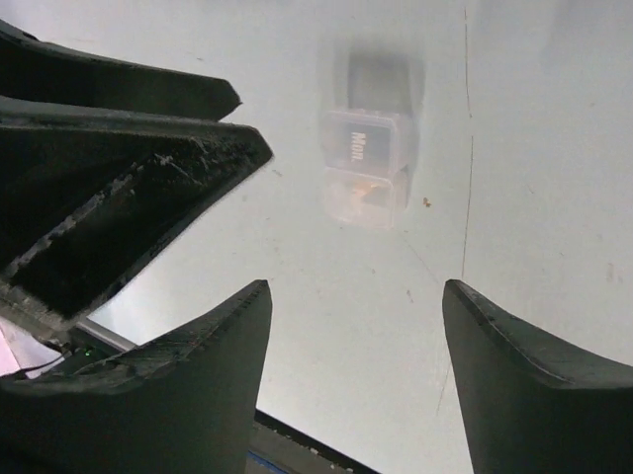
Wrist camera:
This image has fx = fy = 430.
Question: I need the actual distance from point (225, 366) to point (450, 40), not the on-screen one.
Answer: 6.2 inches.

Question: What is the distance between the camera and point (63, 370)?
Answer: 21.7 inches.

Question: Need depth of point (225, 366) from the camera.
Answer: 3.9 inches.

Question: Camera-wise, point (445, 419) or point (127, 393), which is closer?
Answer: Point (127, 393).

